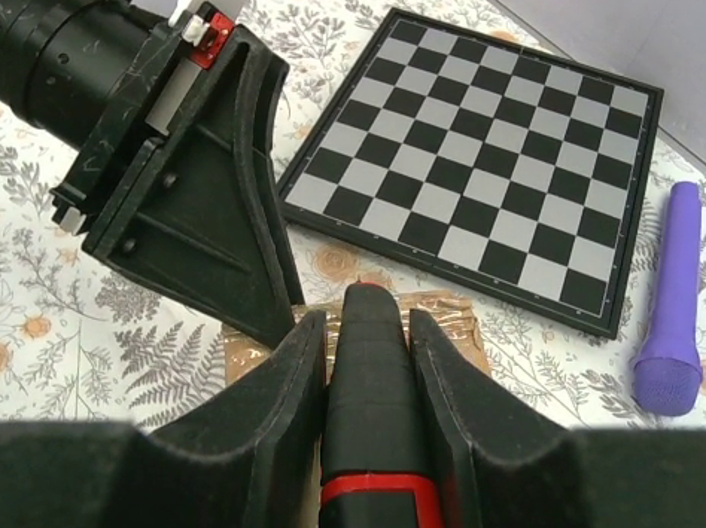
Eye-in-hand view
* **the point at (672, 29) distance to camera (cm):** 56.5
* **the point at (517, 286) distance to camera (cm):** 48.2
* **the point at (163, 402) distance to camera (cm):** 45.0
